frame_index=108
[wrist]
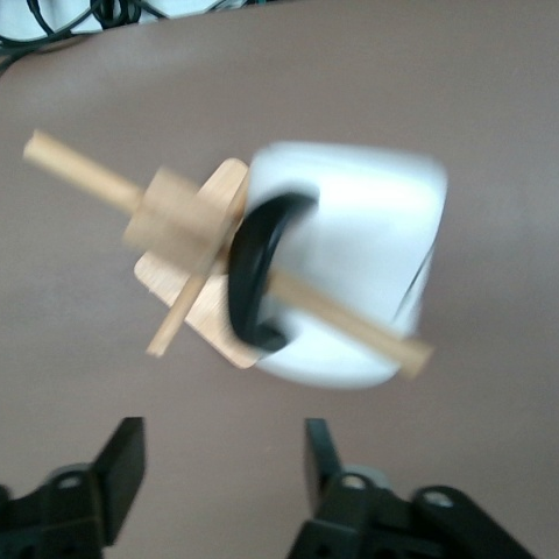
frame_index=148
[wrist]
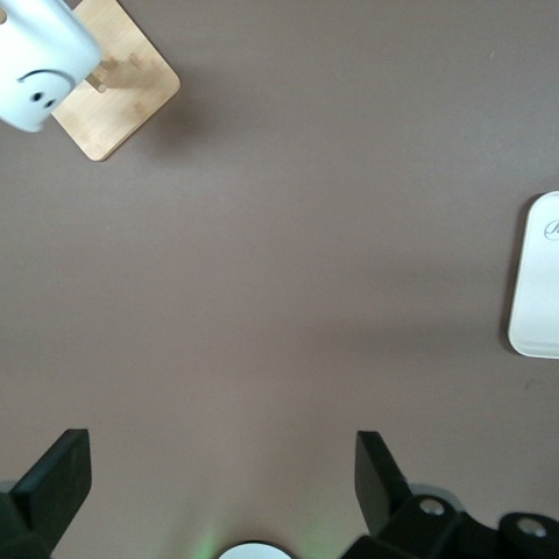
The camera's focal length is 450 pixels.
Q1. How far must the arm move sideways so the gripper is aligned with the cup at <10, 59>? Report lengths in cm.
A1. Left 15.9cm

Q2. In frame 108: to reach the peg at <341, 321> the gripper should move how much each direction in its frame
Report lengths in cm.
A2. Right 4.1cm, up 5.0cm, back 0.4cm

